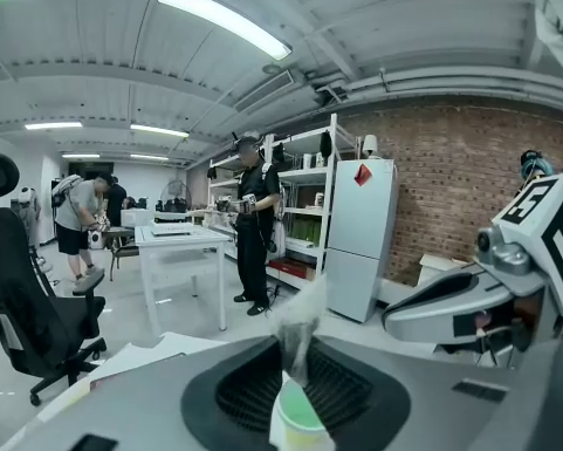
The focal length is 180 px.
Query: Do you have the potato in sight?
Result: No
Query: How far off is the spot at pixel (159, 303) from whoever took this picture? Tell me briefly.
Result: The spot at pixel (159, 303) sits 150 cm from the camera.
Query: Find the white refrigerator. Give the pixel, then the depth in cm.
Result: (363, 237), 144 cm
Query: Estimate the camera's range to the spot at pixel (383, 169). Use a full sentence.
Result: Looking through the camera, the spot at pixel (383, 169) is about 131 cm away.
